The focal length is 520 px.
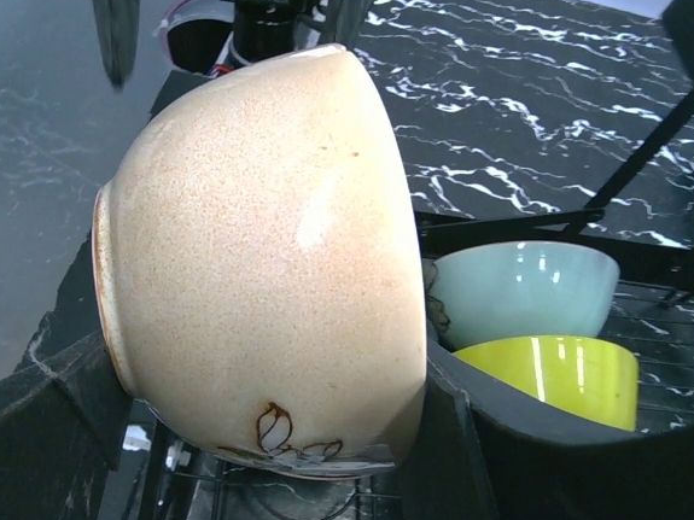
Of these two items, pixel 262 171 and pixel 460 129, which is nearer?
pixel 262 171

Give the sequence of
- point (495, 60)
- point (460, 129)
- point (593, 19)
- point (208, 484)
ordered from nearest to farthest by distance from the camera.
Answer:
point (208, 484) < point (460, 129) < point (495, 60) < point (593, 19)

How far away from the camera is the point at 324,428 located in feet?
0.34

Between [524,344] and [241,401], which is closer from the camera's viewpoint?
[241,401]

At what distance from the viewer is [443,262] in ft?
1.05

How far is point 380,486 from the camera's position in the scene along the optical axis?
12.87 inches

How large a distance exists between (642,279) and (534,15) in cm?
40.0

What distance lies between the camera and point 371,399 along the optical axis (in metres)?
0.10

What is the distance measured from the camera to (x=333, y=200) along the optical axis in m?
0.10

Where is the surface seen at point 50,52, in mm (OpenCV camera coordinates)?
(-281, -197, 468)

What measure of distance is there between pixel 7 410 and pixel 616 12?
83.0cm

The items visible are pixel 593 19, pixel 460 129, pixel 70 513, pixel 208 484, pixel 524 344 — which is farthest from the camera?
pixel 593 19

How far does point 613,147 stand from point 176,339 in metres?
0.57

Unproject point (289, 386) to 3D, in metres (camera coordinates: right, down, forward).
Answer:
(-0.011, 0.024, 0.100)

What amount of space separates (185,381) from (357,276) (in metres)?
0.04

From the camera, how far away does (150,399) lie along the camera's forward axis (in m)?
0.11

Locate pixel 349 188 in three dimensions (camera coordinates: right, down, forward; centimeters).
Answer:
(0.0, -1.3, 9.7)

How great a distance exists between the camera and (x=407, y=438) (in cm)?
11.2

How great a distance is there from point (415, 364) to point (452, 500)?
24 mm

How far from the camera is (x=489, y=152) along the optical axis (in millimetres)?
518

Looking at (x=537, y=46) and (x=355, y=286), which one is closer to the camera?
(x=355, y=286)

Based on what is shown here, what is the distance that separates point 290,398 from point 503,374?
19.9 cm

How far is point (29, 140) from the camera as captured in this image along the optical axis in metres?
0.41
